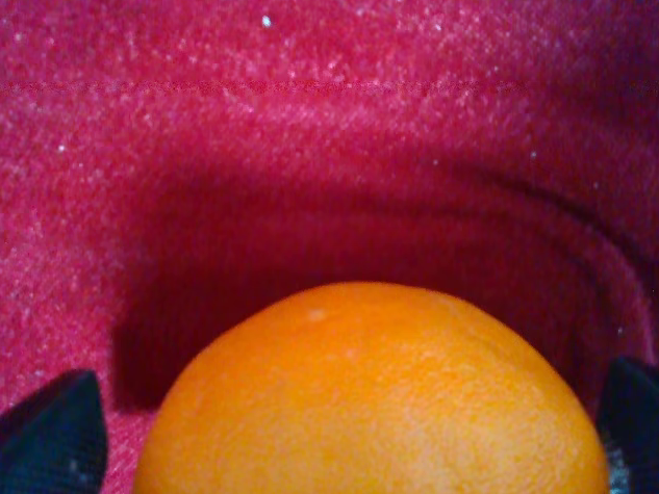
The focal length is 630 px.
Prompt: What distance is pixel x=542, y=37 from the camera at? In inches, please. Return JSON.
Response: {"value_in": 4.2}

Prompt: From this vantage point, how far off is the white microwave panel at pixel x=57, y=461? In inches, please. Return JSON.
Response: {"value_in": null}

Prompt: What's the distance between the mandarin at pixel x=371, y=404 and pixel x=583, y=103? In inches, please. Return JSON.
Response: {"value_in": 2.6}

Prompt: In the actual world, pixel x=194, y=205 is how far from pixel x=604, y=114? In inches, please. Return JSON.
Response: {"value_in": 3.0}

